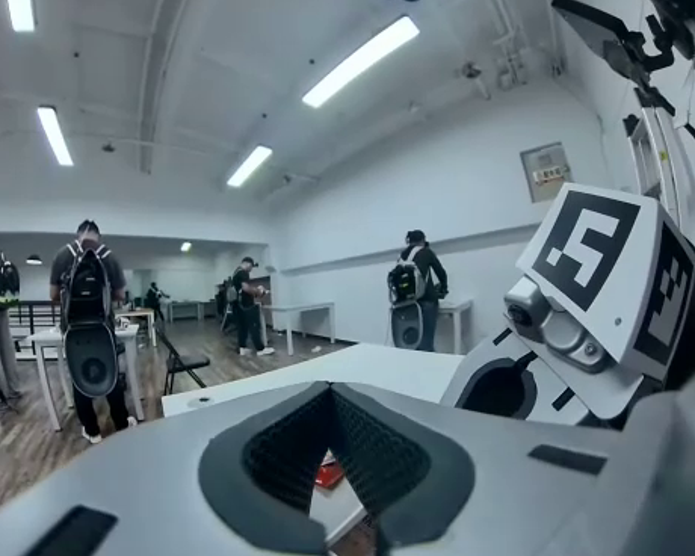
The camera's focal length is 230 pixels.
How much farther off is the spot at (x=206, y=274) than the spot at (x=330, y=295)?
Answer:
1.23m
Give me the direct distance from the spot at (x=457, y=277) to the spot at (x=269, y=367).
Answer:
2.53m
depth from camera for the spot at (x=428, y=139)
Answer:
2.47m
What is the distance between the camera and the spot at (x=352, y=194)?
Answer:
3.30m
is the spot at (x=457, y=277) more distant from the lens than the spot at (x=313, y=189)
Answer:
no
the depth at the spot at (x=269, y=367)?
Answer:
2.70m
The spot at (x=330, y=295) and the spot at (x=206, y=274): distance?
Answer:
3.48m
